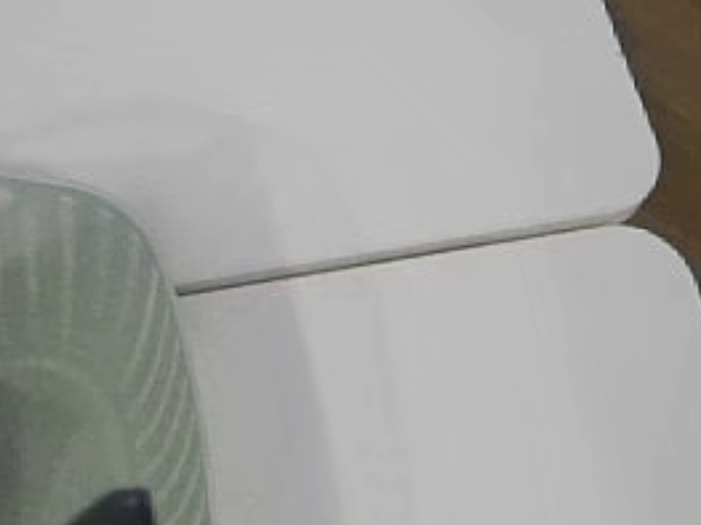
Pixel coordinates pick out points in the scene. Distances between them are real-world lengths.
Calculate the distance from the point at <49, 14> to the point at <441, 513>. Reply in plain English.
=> approx 0.241 meters
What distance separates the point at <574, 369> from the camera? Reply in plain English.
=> Its depth is about 0.484 meters.
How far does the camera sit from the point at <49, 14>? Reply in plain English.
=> That's 0.520 meters.
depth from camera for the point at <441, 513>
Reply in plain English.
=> Its depth is about 0.454 meters.
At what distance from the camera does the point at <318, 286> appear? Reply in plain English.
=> The depth is 0.485 meters.
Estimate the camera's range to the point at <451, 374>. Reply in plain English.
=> I'd estimate 0.477 meters.
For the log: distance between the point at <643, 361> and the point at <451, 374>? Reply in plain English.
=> ~0.076 meters
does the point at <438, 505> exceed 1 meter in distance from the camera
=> nope
